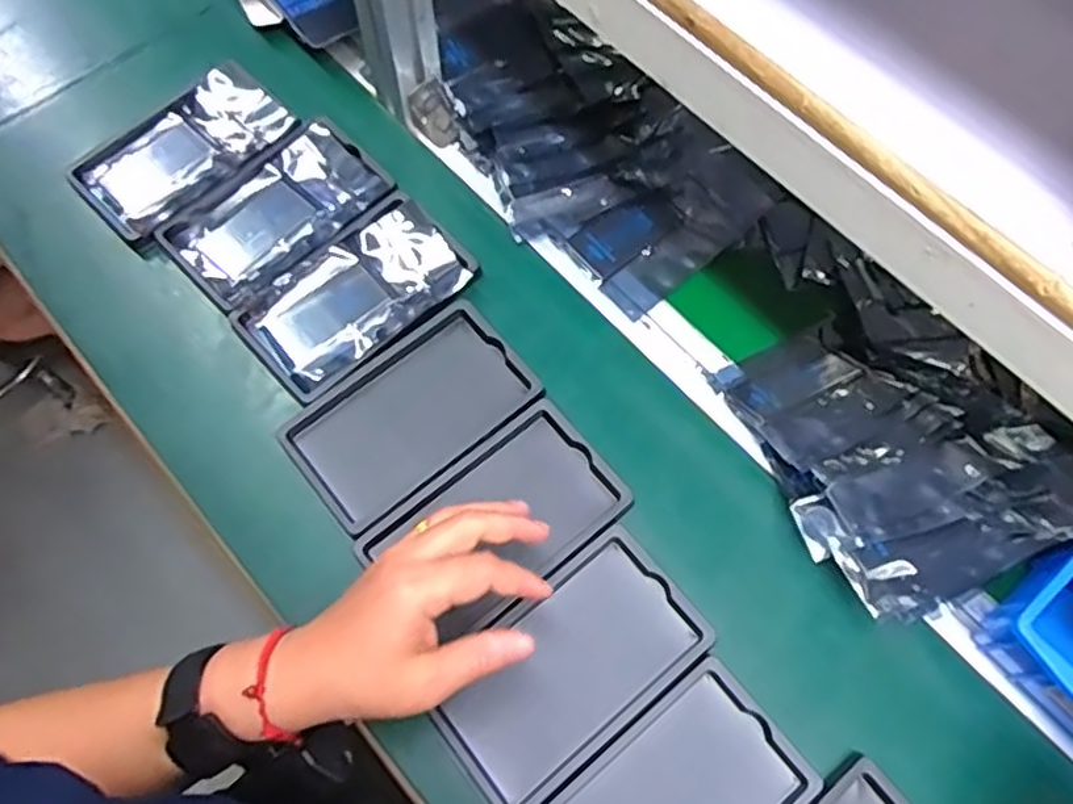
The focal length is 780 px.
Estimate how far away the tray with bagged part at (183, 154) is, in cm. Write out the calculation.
Endpoints: (98, 212), (263, 87)
True span ~ 15.9 cm
Apparent span = sqrt((263 - 98)**2 + (212 - 87)**2) = 207 px
Distance = focal length * true span / apparent span = 780 * 15.9 / 207 = 59.9 cm
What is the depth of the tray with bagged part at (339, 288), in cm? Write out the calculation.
Endpoints: (263, 363), (444, 231)
True span ~ 16.0 cm
Apparent span = sqrt((444 - 263)**2 + (363 - 231)**2) = 224 px
Distance = focal length * true span / apparent span = 780 * 16.0 / 224 = 55.7 cm
